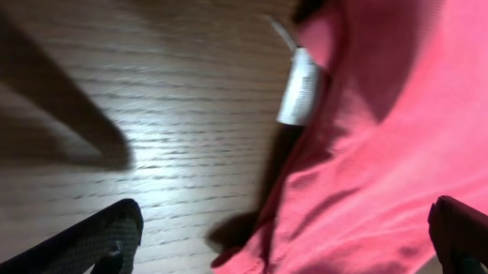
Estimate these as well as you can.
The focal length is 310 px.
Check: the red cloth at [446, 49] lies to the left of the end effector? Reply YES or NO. NO.
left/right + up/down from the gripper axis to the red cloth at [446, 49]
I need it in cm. Move the gripper 6.0 cm to the right and 4.1 cm up.
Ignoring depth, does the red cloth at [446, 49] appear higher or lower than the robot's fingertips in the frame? In the frame, the red cloth at [446, 49] appears higher than the robot's fingertips.
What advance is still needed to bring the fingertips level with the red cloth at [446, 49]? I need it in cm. 4.0 cm along the approach axis.
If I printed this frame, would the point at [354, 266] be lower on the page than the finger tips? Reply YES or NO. YES.
